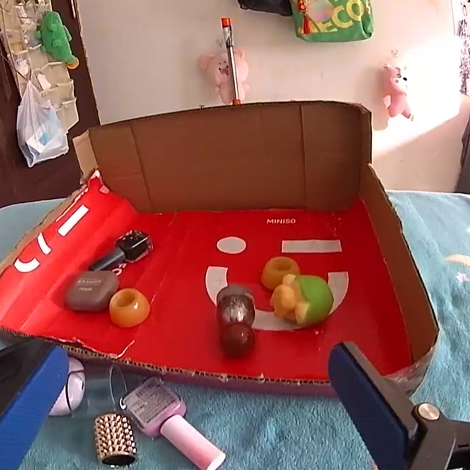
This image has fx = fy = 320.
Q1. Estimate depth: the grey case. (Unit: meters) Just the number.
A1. 0.291

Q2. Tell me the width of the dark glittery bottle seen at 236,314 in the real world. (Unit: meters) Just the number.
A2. 0.028

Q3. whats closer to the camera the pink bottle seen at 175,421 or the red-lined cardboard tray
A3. pink bottle

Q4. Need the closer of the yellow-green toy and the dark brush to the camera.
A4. yellow-green toy

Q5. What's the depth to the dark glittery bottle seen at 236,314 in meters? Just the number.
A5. 0.234

